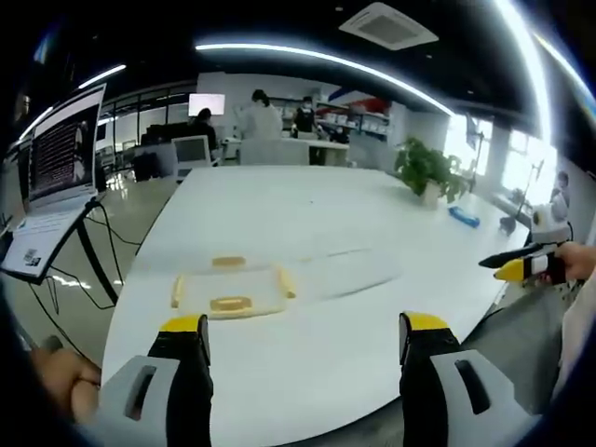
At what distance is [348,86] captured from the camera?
14.072ft

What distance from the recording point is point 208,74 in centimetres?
335.4

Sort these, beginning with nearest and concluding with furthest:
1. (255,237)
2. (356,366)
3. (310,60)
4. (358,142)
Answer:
(356,366)
(255,237)
(358,142)
(310,60)

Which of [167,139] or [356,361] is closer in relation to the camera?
[356,361]

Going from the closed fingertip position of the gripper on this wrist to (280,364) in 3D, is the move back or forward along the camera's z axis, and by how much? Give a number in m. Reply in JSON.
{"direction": "forward", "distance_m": 0.074}

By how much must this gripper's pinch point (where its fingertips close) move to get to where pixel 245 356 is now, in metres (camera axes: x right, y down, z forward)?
(-0.072, 0.119, 0.078)

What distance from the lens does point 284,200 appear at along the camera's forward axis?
0.67m

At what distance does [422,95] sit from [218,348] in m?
5.60

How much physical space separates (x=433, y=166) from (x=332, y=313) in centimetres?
77.0

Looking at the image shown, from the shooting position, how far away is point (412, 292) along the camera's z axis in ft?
1.06

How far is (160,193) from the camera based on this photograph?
8.031 feet

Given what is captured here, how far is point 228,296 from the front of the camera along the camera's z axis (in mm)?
287

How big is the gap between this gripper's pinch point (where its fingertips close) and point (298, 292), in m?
0.20

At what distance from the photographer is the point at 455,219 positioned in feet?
2.30

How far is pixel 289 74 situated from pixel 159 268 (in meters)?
5.26

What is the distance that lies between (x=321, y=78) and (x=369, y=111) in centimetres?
165.8

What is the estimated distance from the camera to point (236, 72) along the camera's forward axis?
11.777 ft

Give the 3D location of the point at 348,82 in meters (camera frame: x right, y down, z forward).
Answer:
(1.171, -3.668, 4.095)

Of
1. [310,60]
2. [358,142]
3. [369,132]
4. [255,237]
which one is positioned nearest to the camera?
[255,237]

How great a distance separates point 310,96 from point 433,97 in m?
3.23

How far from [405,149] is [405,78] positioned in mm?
4084

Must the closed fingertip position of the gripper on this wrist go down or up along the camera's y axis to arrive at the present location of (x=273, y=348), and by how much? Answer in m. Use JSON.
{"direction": "down", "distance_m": 0.113}

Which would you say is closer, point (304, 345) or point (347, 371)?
point (347, 371)

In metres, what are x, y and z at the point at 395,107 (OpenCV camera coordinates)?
(2.646, -3.344, 4.550)

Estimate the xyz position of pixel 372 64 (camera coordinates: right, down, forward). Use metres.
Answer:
(1.410, -3.274, 2.913)

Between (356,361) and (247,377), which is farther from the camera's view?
(356,361)

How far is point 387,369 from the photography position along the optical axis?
191 millimetres
